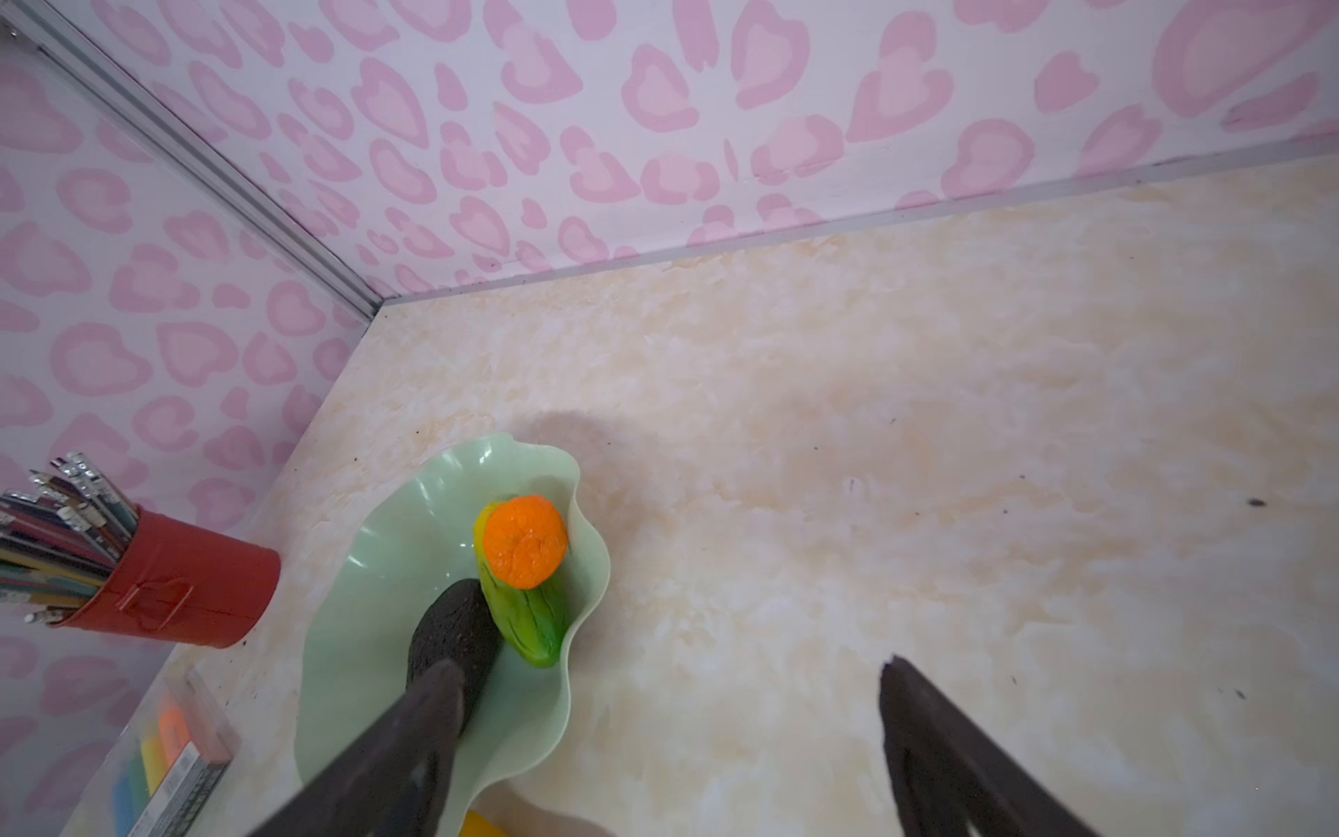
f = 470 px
will need to grip the small orange near <523, 530>, how wide is it
Report lengths in inches. Format: JSON
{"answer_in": 1.8}
what depth is the mint-green fruit bowl at
Report lengths in inches. Format: JSON
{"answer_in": 14.2}
Please tell me the depth of the small orange near <523, 530> as seen from the camera. Report lengths in inches. Format: JSON
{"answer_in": 10.7}
